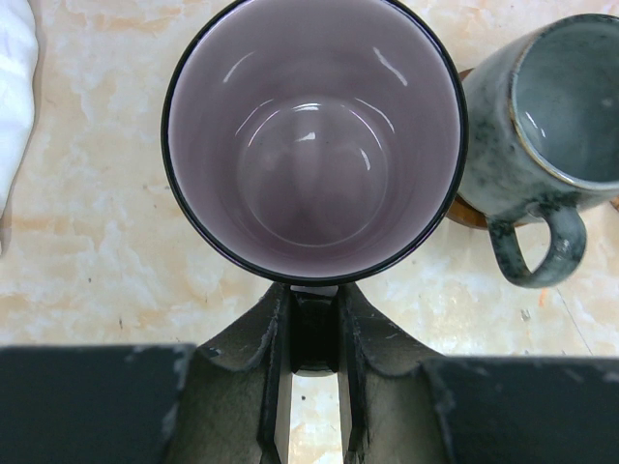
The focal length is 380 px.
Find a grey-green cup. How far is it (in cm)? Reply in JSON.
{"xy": [543, 99], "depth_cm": 22.2}
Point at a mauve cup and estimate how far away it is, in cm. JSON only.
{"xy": [314, 121], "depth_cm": 15.3}
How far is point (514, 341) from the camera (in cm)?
24.8
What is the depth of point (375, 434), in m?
0.060
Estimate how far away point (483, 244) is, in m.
0.252
